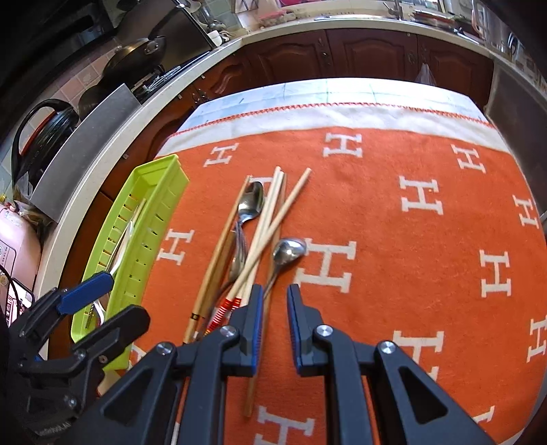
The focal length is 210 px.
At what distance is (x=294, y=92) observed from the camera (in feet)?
1.106

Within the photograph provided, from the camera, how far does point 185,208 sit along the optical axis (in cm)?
25.8

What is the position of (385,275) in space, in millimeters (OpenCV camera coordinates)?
(90, 32, 149)

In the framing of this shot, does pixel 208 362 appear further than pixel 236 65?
No

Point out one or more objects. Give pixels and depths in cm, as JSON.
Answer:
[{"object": "steel fork", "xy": [239, 253], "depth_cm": 18.8}]

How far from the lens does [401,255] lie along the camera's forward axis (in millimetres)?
151

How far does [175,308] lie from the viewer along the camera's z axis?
193mm

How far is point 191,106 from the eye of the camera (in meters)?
0.496

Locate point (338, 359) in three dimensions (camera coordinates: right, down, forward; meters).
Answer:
(0.022, 0.043, 0.061)

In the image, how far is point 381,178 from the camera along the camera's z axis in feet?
0.624

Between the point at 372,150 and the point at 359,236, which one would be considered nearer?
the point at 359,236

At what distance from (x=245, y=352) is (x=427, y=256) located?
6.29 inches

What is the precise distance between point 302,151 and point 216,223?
5.29 inches

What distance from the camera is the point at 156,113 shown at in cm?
37.9

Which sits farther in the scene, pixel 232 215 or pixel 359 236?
pixel 232 215

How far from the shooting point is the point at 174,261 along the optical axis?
0.223 m

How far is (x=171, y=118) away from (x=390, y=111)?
0.511 m

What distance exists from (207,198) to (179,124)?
0.390 metres
